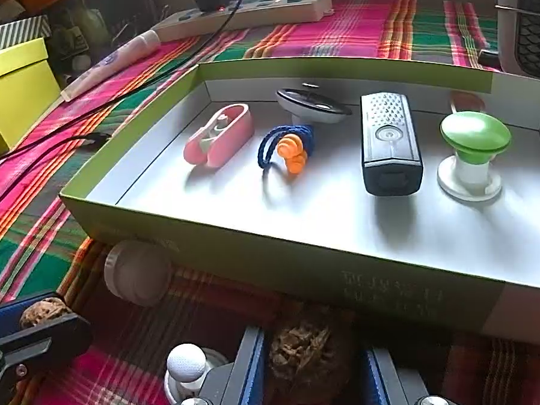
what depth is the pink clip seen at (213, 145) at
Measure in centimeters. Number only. 19.7
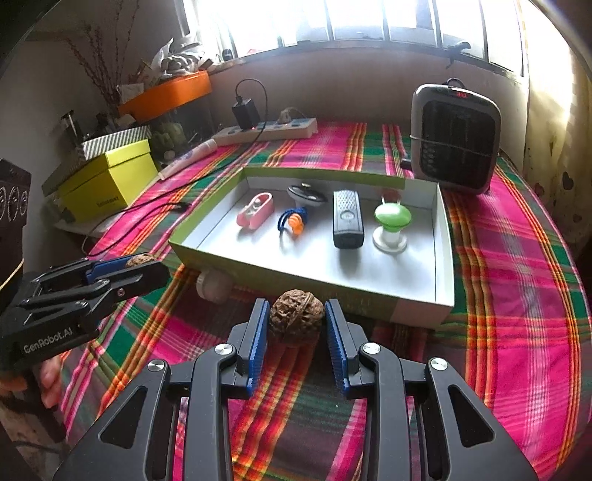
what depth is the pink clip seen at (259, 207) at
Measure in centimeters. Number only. 23.8
